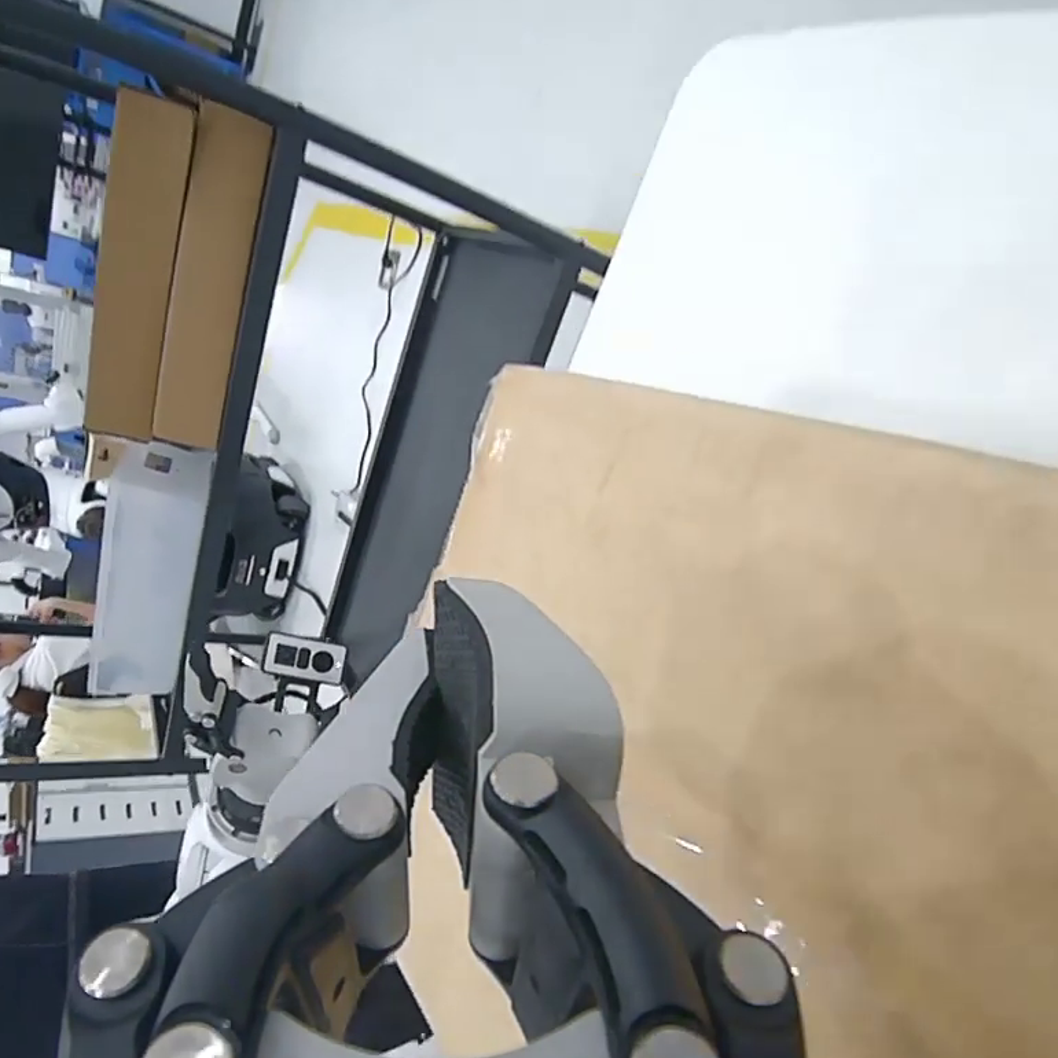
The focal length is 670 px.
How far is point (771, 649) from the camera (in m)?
0.145
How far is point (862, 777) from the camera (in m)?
0.128
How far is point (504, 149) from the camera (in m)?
1.424
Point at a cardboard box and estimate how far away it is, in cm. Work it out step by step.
Pixel: (151, 132)
Edges: (116, 435), (159, 97)
Size in pixels = sqrt((159 - 116)**2 + (435 - 97)**2) = 341 px
Real size ~ 28.6 cm
Depth = focal length * real size / size in pixels = 670 * 28.6 / 341 = 56.2 cm
